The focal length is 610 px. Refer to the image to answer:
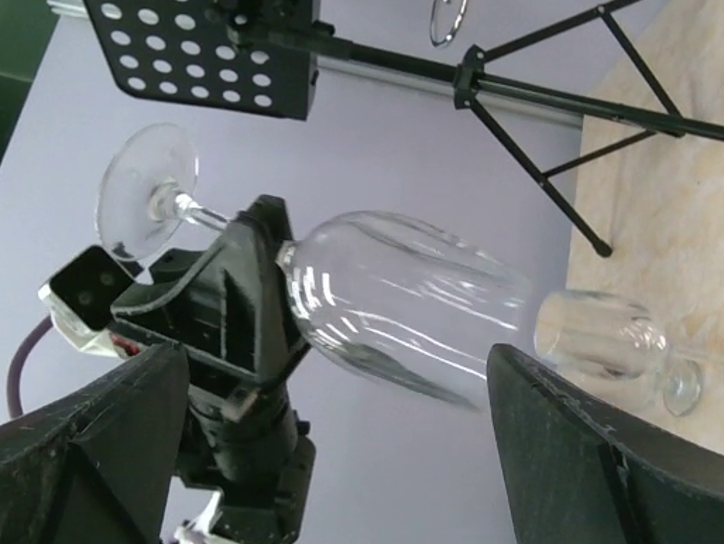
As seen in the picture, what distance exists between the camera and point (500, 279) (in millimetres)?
237

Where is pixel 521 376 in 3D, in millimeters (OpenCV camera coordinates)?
(31, 20, 120)

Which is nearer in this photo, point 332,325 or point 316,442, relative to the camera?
point 332,325

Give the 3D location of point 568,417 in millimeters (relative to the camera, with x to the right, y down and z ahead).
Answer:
(32, 23, 96)

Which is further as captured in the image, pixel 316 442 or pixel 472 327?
pixel 316 442

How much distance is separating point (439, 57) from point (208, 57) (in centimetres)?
42.7

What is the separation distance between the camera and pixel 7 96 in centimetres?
179.1

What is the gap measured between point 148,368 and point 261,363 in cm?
16.7

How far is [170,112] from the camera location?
3.339 ft

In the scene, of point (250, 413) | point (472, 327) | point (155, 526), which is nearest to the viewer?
point (155, 526)

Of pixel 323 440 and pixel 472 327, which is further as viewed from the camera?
pixel 323 440

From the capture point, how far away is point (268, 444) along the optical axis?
36.9cm

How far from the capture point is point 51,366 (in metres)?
0.899

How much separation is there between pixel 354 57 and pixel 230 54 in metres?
0.180

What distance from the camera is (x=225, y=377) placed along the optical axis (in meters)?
0.307

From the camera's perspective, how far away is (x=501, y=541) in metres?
0.903

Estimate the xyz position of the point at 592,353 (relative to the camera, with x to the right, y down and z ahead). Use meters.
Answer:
(0.180, 0.064, 0.483)

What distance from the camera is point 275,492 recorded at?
0.399 metres

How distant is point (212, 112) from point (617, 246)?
67.1 cm

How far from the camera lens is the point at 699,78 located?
693 millimetres

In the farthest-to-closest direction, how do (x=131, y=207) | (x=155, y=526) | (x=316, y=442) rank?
(x=316, y=442) → (x=131, y=207) → (x=155, y=526)

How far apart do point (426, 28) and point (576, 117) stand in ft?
1.029

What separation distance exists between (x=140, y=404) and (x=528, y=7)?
2.993 ft
